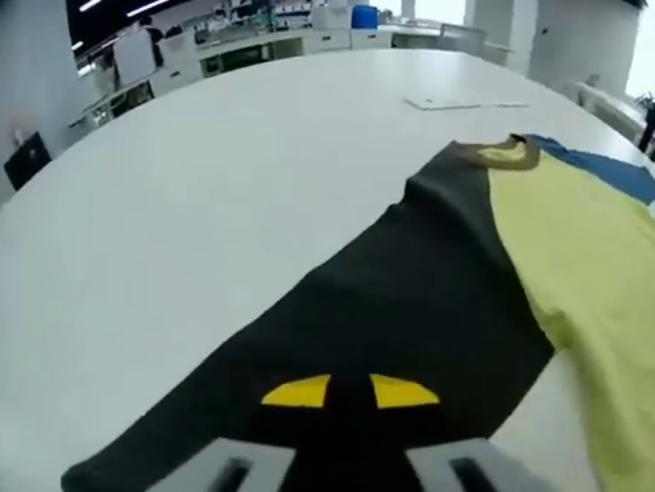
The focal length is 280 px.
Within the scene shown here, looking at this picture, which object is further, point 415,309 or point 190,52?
point 190,52

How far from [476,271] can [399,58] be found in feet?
2.414

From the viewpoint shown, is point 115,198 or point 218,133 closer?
point 115,198

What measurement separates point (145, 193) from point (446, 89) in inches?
19.97

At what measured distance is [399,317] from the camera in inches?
5.54

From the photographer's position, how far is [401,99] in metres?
0.371

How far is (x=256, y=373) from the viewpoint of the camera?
123 millimetres

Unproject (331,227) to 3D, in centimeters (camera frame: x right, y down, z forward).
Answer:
(0.3, -1.3, 19.4)

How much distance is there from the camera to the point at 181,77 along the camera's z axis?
1.541 meters

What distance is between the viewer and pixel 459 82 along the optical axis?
1.545ft

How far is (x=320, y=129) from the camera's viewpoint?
0.999 feet

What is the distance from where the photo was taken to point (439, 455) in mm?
53

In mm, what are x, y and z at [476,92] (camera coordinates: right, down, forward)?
(280, -301, 422)

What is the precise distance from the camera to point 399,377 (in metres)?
0.118

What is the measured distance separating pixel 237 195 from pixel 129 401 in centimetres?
18.1

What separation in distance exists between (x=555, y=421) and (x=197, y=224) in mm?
281

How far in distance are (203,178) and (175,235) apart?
0.259 ft

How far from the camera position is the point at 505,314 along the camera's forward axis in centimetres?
13.2

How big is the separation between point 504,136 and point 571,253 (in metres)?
0.210

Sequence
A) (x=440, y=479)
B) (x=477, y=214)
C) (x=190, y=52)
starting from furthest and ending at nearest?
1. (x=190, y=52)
2. (x=477, y=214)
3. (x=440, y=479)

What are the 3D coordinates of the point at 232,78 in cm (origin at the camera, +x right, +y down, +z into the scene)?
(-24.8, -42.8, 58.9)

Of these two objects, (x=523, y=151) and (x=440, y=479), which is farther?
(x=523, y=151)

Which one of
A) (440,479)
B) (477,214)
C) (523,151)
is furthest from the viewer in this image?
(523,151)
